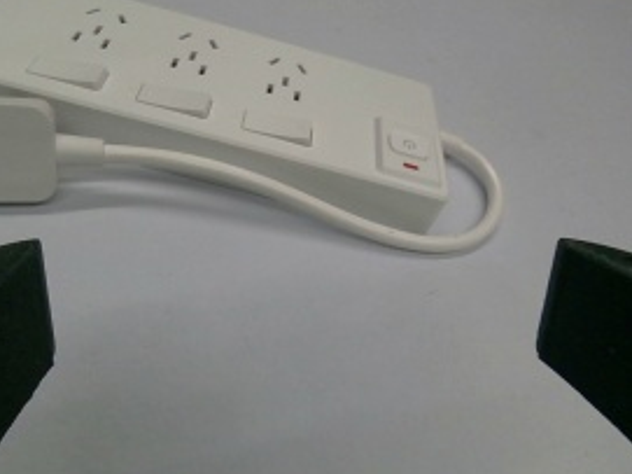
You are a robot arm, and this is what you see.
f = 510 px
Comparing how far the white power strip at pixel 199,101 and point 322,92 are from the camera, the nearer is the white power strip at pixel 199,101.
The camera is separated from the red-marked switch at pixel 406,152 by 0.225 m.
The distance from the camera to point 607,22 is 0.486 m.
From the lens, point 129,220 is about 0.191 m away.
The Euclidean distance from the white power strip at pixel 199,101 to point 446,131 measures 0.150 m.
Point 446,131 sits 0.295 m from the camera.
